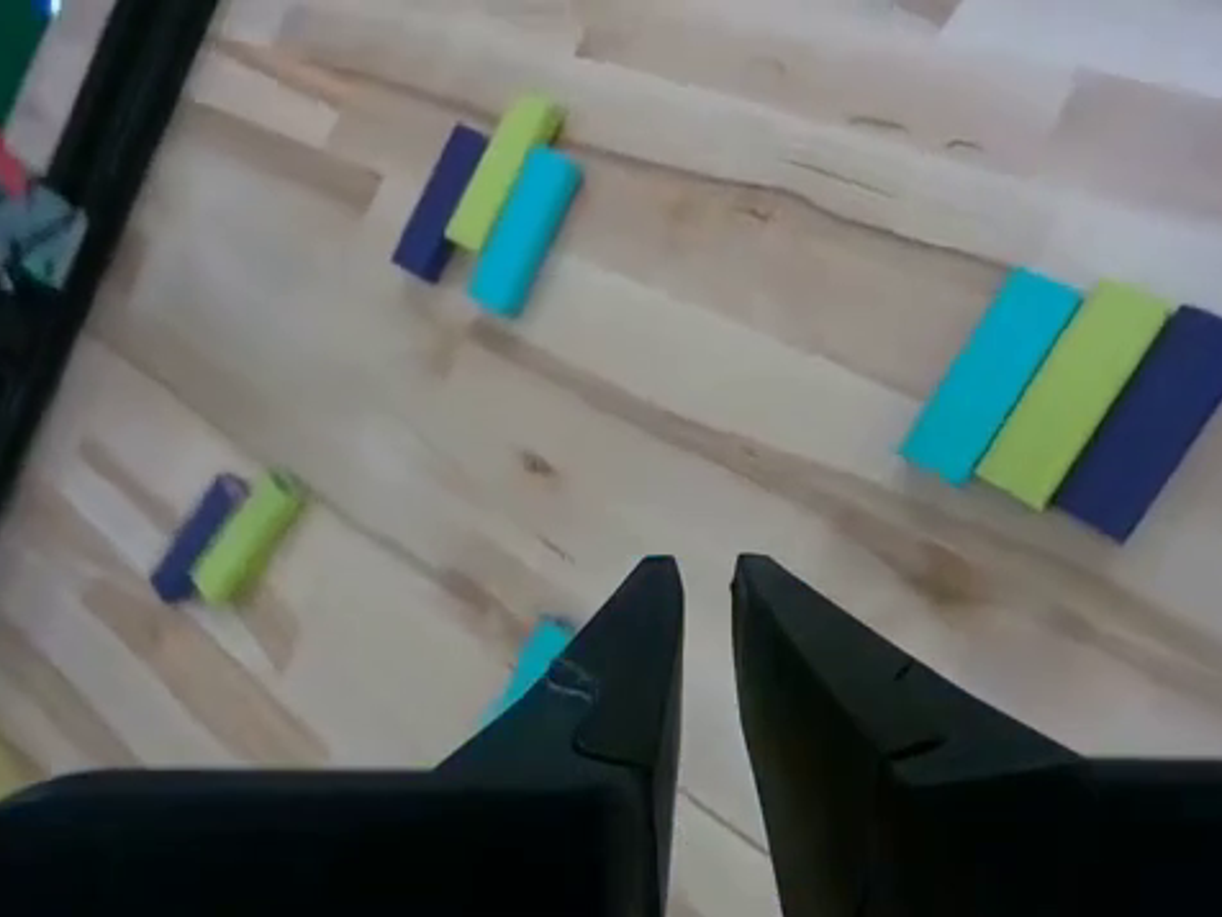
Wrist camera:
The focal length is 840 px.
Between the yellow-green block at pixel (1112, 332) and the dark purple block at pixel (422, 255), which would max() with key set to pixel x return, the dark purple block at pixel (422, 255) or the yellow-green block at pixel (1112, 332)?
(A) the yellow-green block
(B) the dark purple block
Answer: A
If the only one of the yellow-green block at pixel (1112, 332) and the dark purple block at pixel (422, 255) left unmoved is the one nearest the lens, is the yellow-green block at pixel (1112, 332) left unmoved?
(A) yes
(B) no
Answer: A
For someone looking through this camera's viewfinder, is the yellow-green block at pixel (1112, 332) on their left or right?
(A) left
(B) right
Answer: B
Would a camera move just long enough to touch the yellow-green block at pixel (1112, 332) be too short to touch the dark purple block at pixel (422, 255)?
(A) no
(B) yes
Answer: B
